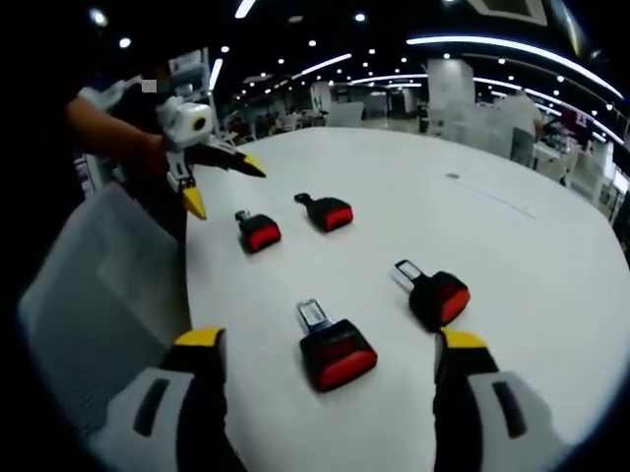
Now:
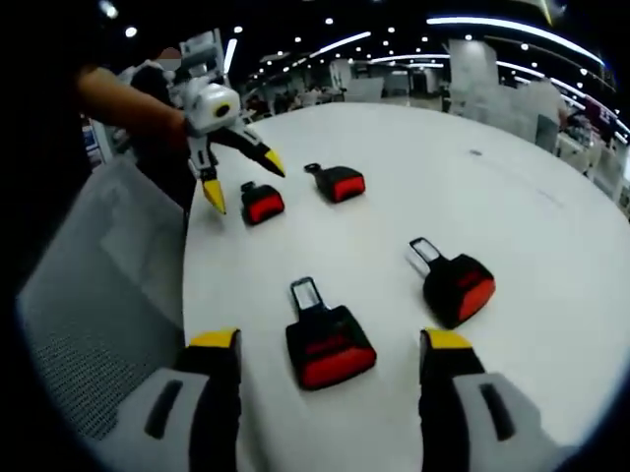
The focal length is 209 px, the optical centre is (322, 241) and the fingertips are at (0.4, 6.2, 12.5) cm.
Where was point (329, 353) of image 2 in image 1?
[338, 358]
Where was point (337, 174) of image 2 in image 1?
[327, 205]
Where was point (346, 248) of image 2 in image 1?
[339, 272]
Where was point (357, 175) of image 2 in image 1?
[346, 206]
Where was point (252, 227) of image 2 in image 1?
[251, 255]
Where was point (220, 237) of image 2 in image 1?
[221, 266]
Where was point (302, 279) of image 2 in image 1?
[307, 301]
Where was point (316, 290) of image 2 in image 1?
[320, 309]
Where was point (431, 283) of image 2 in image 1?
[415, 297]
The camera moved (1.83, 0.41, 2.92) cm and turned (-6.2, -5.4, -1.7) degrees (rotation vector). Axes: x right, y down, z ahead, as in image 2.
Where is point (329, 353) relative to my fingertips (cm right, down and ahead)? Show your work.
Match in image 1: (338, 358)
Lens distortion: large, but it mostly cancels out here
Without the rotation = (338, 358) rotated by (6.2, 5.4, 1.7) degrees = (354, 332)
Disparity in x = 354 - 329 = 25 px
Pixels from centre = 354 - 322 = 32 px
Depth = (focal length · move right - pixels from centre · move ahead) / disparity = (209 · 1.83 - 32 · 2.92) / 25 = (382.47 - 93.44) / 25 = 289.03 / 25 = 11.6 cm
Right of the camera ≈ 0.5 cm
Down from the camera ≈ 7.0 cm
From the fingertips = (right, down, depth) - fingertips = (0.5, 7.0, 11.6) - (0.4, 6.2, 12.5) = (0.1, 0.8, -0.9) cm
Between the fingers? yes
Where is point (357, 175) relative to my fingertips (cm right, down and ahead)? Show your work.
Match in image 1: (346, 206)
Lens distortion: too large to triangulate
Depth by eye ≈ 25.5 cm
Right of the camera ≈ 4.6 cm
Down from the camera ≈ -8.5 cm
From the fingertips = (right, down, depth) - fingertips = (4.6, -8.5, 25.5) - (0.4, 6.2, 12.5) = (4.2, -14.7, 13.0) cm
Between the fingers? no
